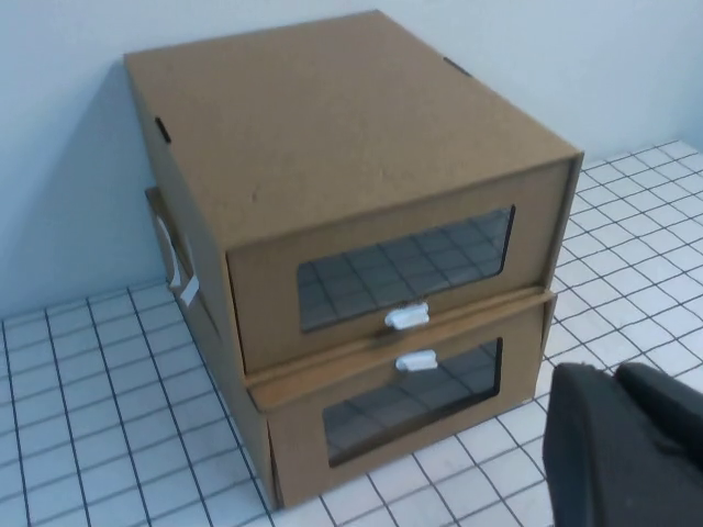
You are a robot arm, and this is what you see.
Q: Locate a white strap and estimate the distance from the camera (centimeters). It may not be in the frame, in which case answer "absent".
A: x=176, y=265, 63 cm
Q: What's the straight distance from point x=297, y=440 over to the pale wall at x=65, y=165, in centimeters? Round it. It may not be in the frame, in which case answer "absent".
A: 38 cm
